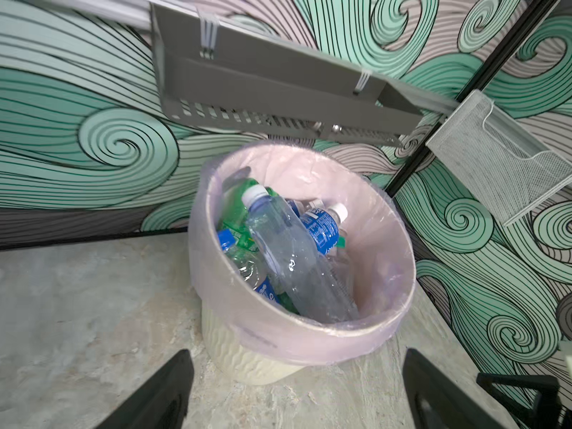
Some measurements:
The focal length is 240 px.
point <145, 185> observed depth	48.4 cm
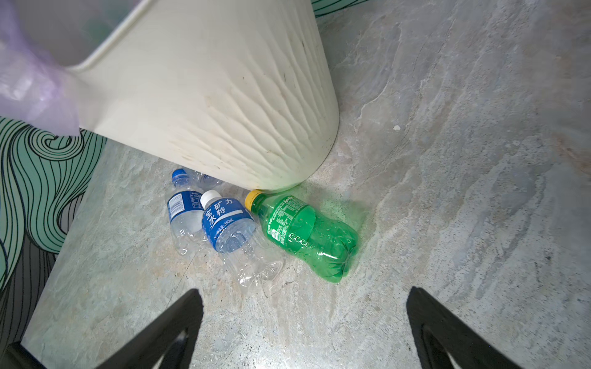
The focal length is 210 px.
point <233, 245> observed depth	25.7 cm
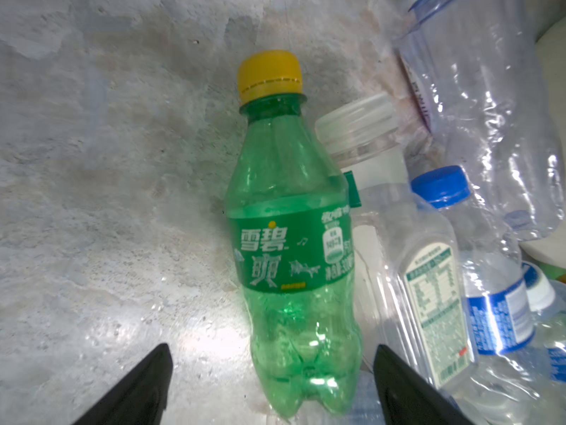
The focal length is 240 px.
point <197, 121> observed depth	13.4 cm
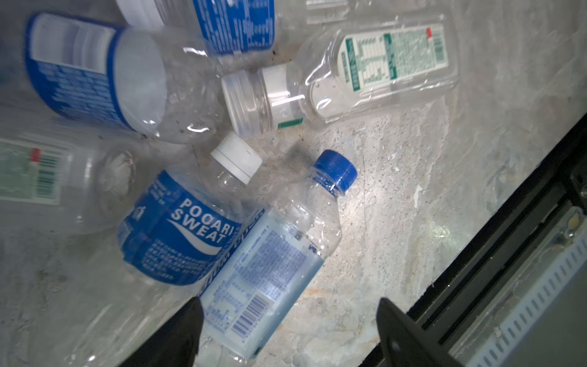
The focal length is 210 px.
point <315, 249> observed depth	13.5 cm
